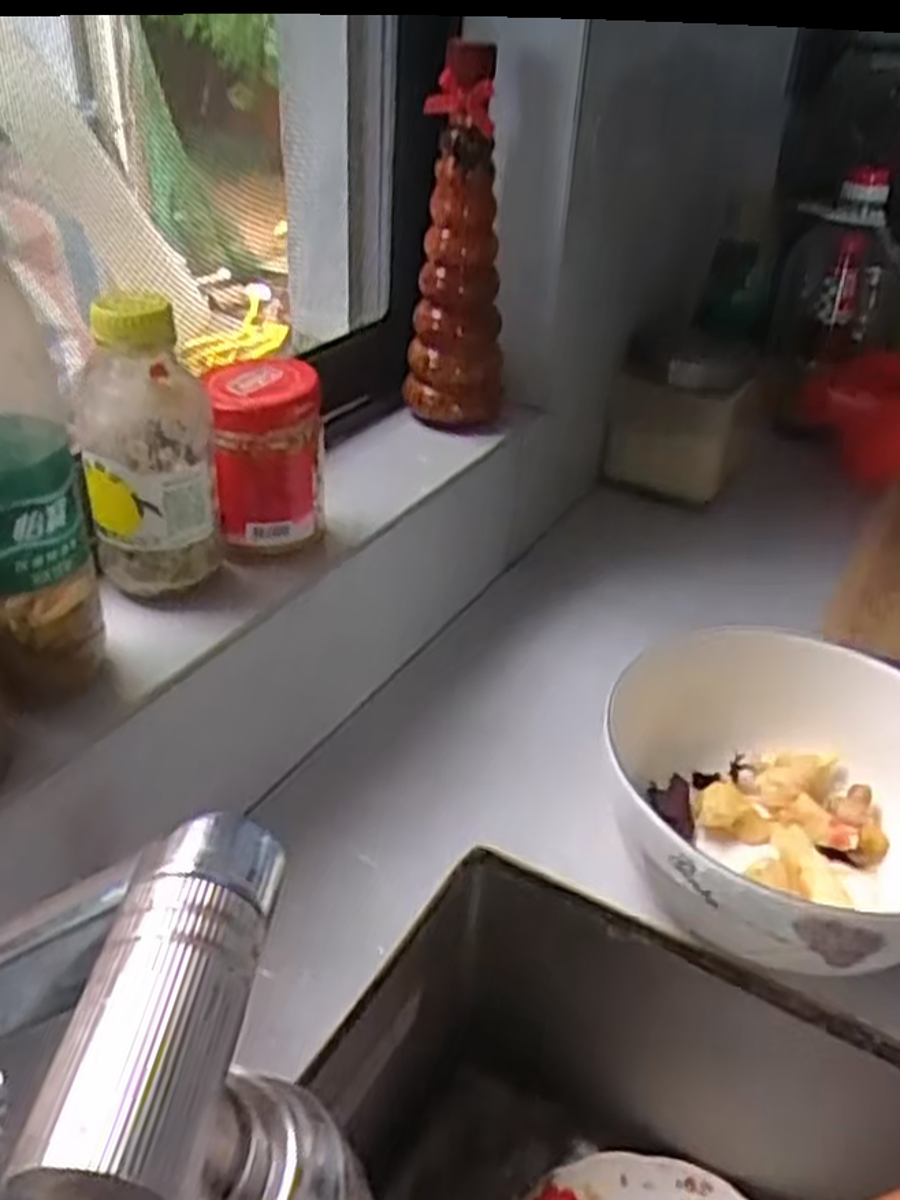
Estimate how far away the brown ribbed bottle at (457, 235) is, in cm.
62.0
